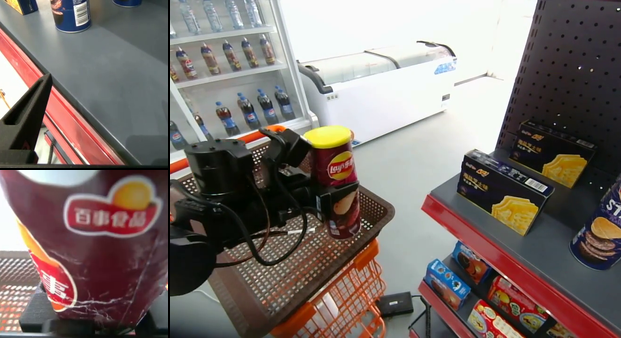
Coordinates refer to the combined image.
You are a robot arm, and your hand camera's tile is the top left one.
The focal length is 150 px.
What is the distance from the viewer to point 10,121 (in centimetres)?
8.3

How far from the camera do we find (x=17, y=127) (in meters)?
0.076

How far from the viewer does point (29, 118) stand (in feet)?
0.274

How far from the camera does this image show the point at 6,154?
0.063 metres

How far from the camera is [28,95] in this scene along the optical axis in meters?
0.097
